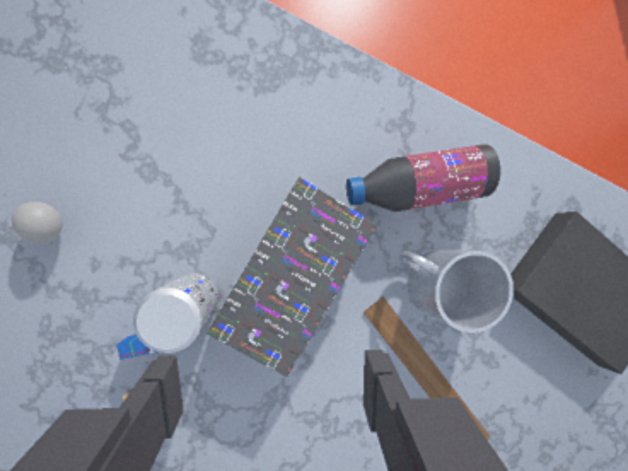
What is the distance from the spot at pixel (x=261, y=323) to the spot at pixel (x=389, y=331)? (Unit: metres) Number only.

0.169

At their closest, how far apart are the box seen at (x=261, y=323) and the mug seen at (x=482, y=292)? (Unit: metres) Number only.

0.045

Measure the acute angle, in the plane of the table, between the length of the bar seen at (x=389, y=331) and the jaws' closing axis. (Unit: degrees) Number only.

53

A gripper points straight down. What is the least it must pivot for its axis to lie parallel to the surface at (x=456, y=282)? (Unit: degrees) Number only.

90

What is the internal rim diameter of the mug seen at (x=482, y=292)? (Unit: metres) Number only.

0.077

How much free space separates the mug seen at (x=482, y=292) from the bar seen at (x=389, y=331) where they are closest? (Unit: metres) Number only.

0.024

